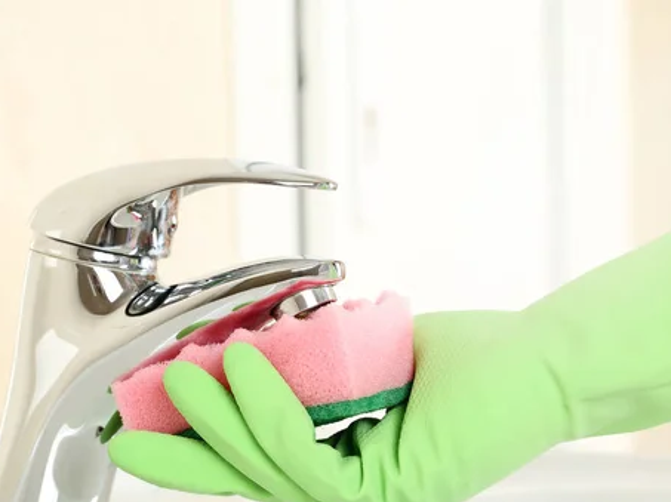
**what is distance of pixel (199, 316) to the camera**
~62.7 cm.

**what is distance of the sponge @ (299, 351) to the camera**
~55.3 cm.

**what is distance of pixel (305, 489) to the camera**
~53.3 cm.

**what is distance of pixel (239, 482) to the camera**
~54.6 cm.

